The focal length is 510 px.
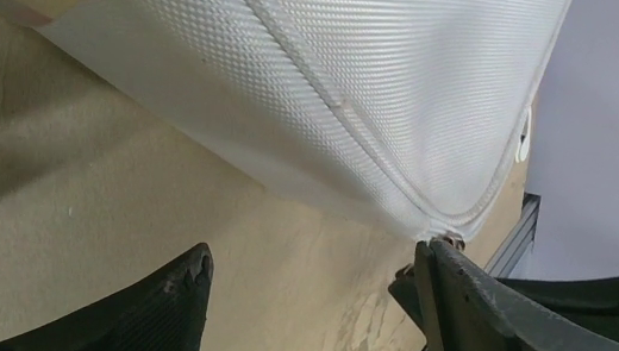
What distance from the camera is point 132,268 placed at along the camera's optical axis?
0.665ft

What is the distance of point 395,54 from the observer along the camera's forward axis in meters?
0.146

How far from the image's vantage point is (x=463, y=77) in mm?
187

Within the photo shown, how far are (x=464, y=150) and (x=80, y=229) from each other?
14.8 centimetres

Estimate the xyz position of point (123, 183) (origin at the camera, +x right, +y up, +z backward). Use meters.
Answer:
(-0.067, -0.003, -0.190)

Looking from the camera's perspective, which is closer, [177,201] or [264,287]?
[177,201]

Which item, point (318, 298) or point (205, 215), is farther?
point (318, 298)

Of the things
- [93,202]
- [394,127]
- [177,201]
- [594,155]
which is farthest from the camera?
[594,155]

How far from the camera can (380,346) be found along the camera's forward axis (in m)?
0.411

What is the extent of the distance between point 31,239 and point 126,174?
0.037 metres

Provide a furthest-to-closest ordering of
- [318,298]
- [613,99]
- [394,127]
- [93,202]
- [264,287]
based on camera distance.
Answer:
[613,99], [318,298], [264,287], [93,202], [394,127]

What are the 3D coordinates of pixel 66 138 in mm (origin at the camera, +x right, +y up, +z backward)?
(-77, 12, -170)

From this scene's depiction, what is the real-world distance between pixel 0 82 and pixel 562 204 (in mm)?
726

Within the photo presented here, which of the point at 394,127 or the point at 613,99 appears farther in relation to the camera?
the point at 613,99

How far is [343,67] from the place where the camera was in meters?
0.129

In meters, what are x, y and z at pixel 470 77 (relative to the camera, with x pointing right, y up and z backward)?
(0.062, 0.038, -0.192)

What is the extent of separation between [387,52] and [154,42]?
0.065 m

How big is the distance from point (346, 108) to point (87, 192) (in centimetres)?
9.9

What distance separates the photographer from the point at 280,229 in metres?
0.270

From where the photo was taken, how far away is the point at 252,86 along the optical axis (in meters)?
0.115

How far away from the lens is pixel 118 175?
0.188m

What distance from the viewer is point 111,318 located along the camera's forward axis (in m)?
0.094

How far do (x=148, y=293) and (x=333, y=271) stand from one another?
22.6cm
